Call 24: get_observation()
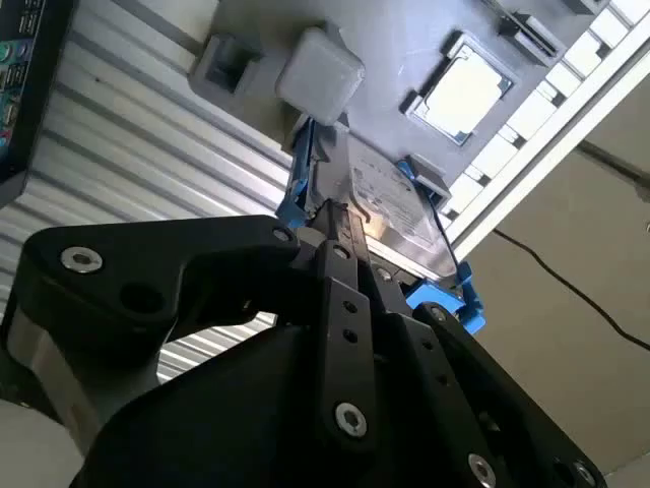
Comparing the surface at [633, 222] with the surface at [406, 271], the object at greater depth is the surface at [633, 222].
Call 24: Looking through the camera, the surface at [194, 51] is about 31.0 cm away.
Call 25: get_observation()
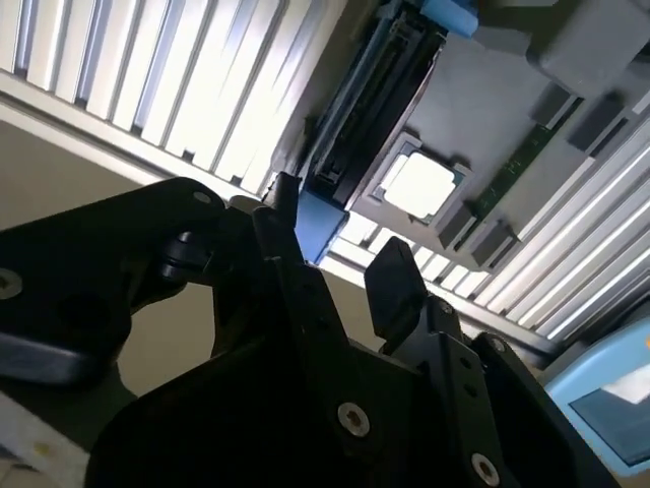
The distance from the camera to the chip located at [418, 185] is 30.2 cm.
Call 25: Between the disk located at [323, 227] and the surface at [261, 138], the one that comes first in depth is the disk located at [323, 227].
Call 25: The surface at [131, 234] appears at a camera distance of 8.4 cm.
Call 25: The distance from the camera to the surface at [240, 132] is 30.4 cm.
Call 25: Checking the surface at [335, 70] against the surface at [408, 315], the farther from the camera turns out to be the surface at [335, 70].
